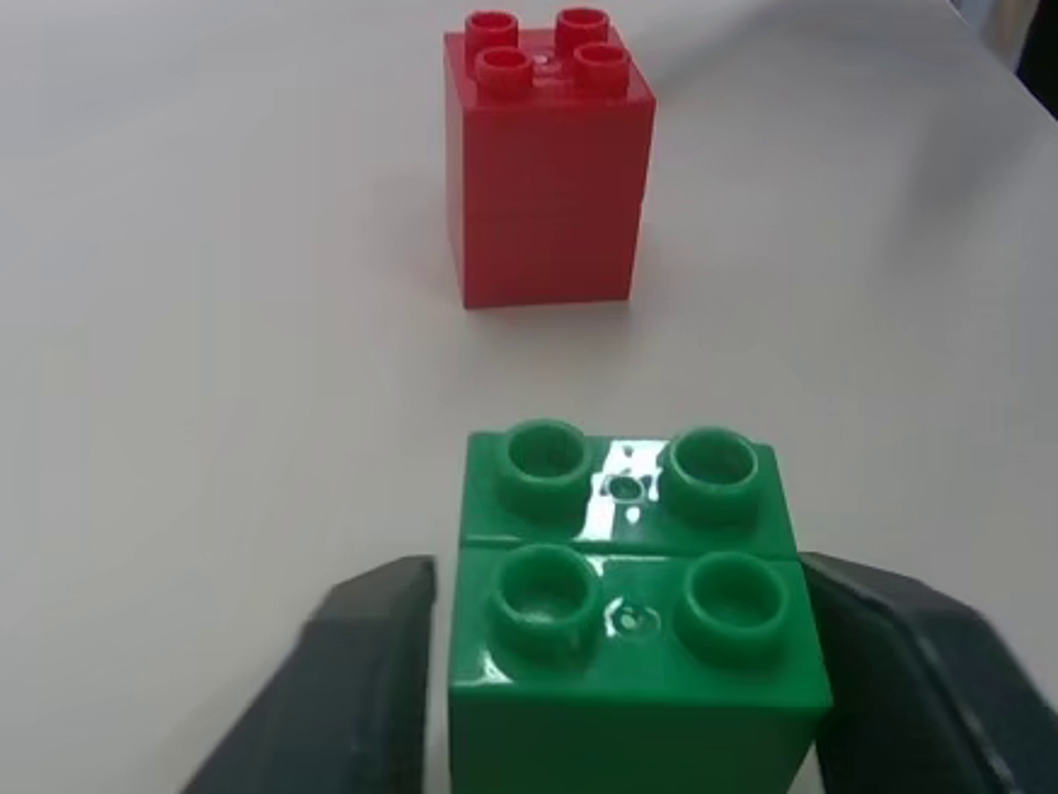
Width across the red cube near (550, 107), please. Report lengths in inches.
1.3 inches
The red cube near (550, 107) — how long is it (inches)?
I'd put the red cube near (550, 107) at 1.9 inches.
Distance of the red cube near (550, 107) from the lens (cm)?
Its depth is about 15.2 centimetres.
